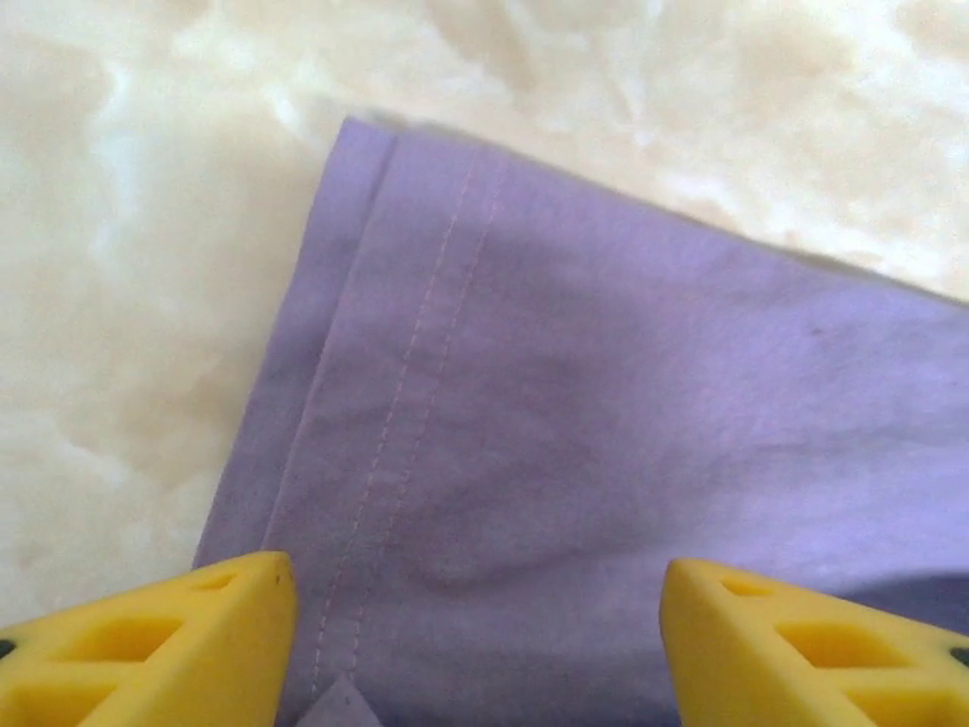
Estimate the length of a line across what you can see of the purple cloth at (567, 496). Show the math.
Actual size ≈ 13.5 cm
Opposite edges: (254, 391), (853, 592)
Size in pixels = √((853 − 254)² + (592 − 391)²) = 632 px
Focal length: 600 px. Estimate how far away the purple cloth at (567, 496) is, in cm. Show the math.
Distance from the camera = focal length × actual size ÷ size in pixels = 600 × 13.5 ÷ 632 = 12.8 cm
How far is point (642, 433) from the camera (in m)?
0.127
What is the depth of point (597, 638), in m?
0.121
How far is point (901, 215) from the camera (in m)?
0.143
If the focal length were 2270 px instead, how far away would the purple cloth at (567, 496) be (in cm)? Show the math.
Distance from the camera = focal length × actual size ÷ size in pixels = 2270 × 13.5 ÷ 632 = 48.5 cm
